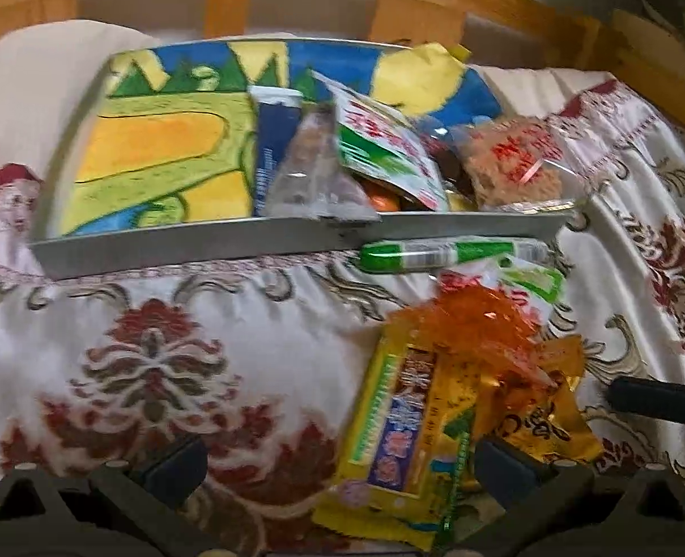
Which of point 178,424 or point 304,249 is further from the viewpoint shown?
point 304,249

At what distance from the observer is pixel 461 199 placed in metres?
0.292

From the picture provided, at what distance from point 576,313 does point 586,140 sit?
0.739 ft

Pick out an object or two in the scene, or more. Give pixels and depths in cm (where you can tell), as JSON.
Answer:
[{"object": "white-green pouch", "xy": [384, 153], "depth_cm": 25.0}, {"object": "grey metal tray", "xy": [225, 244], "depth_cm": 22.5}, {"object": "orange clear pack", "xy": [475, 329]}, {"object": "brown rice-cake pack", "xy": [514, 170], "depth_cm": 26.2}, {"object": "yellow bar pack", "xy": [395, 431], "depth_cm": 16.8}, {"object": "green sausage stick", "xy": [446, 255], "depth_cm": 25.1}]

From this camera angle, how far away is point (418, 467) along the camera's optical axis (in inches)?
6.15

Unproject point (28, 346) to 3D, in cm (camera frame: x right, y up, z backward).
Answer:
(-16.1, -2.9, -17.0)

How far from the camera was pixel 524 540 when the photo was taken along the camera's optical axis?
0.191 feet

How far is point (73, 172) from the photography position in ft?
0.842

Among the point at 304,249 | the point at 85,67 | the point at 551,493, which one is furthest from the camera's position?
the point at 85,67

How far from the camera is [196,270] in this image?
226mm

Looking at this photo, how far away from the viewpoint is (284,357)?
0.199m

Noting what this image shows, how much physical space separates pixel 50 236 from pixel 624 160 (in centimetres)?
47.7

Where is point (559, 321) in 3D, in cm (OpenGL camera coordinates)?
(13.5, -2.3, -23.7)

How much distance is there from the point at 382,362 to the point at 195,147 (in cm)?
21.5

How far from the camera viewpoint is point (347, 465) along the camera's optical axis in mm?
159

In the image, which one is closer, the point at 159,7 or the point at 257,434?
the point at 257,434

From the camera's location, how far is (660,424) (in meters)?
0.168

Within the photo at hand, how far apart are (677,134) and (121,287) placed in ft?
1.734
